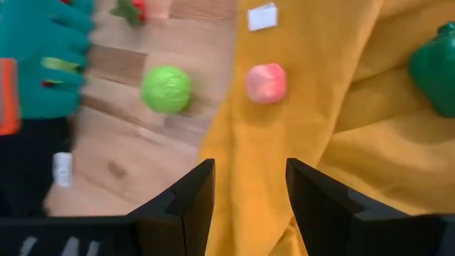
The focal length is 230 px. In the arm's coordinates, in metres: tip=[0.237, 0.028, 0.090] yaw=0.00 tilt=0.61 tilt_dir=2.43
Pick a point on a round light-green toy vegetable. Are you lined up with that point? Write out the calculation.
Round light-green toy vegetable: at (167, 89)
Spot straight below the gripper: (294, 154)
Offset right in the image ≈ -0.112 m
Offset up in the image ≈ 0.057 m
Image right, in the arm's axes = (cos(yaw), sin(yaw)) = (cos(0.00), sin(0.00)) = (1.000, 0.000)
Image up, in the arm's axes = (-sin(yaw), cos(yaw)) = (0.000, 1.000)
Move = offset right × image right + offset up × image up = -0.112 × (1.000, 0.000) + 0.057 × (0.000, 1.000) = (-0.112, 0.057) m
New position = tip + move = (0.237, 0.028) + (-0.112, 0.057) = (0.125, 0.085) m
Length of the move = √((-0.112)² + 0.057²) = 0.126 m
Lined up (within 0.02 m)? 0.126 ≥ 0.02, so no
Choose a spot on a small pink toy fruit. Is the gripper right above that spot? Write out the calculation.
Small pink toy fruit: at (266, 82)
Spot straight below the gripper: (294, 154)
Offset right in the image ≈ -0.015 m
Offset up in the image ≈ 0.054 m
Image right, in the arm's axes = (cos(yaw), sin(yaw)) = (cos(0.00), sin(0.00)) = (1.000, 0.000)
Image up, in the arm's axes = (-sin(yaw), cos(yaw)) = (0.000, 1.000)
Move = offset right × image right + offset up × image up = -0.015 × (1.000, 0.000) + 0.054 × (0.000, 1.000) = (-0.015, 0.054) m
New position = tip + move = (0.237, 0.028) + (-0.015, 0.054) = (0.222, 0.082) m
Length of the move = √((-0.015)² + 0.054²) = 0.056 m
Lined up (within 0.02 m)? 0.056 ≥ 0.02, so no
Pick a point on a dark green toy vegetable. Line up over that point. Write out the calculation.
Dark green toy vegetable: at (436, 67)
Spot straight below the gripper: (294, 154)
Offset right in the image ≈ 0.085 m
Offset up in the image ≈ 0.055 m
Image right, in the arm's axes = (cos(yaw), sin(yaw)) = (cos(0.00), sin(0.00)) = (1.000, 0.000)
Image up, in the arm's axes = (-sin(yaw), cos(yaw)) = (0.000, 1.000)
Move = offset right × image right + offset up × image up = 0.085 × (1.000, 0.000) + 0.055 × (0.000, 1.000) = (0.085, 0.055) m
New position = tip + move = (0.237, 0.028) + (0.085, 0.055) = (0.322, 0.083) m
Length of the move = √(0.085² + 0.055²) = 0.101 m
Lined up to begin with (within 0.02 m)? 0.101 ≥ 0.02, so no
